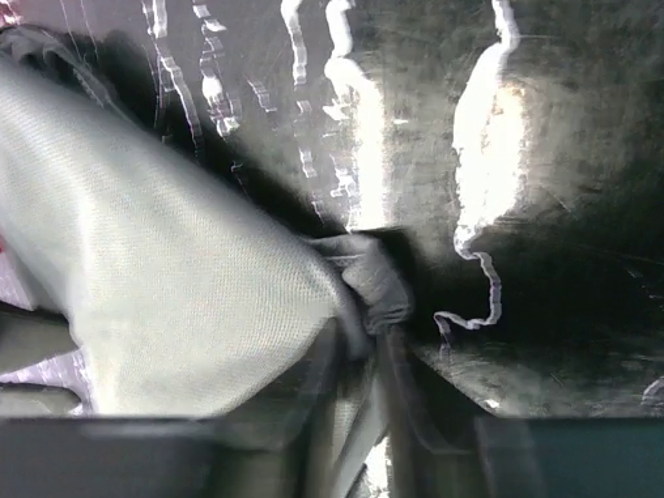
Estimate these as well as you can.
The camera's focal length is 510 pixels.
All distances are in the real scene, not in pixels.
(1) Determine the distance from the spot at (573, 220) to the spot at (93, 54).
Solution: About 19.1cm.
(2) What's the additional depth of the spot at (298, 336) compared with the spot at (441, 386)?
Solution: Looks like 7.0cm.
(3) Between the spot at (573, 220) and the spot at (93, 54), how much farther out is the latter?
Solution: Close to 10.6cm.
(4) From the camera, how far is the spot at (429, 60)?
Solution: I'd estimate 11.1cm.
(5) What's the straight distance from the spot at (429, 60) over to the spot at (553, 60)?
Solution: I get 2.7cm.
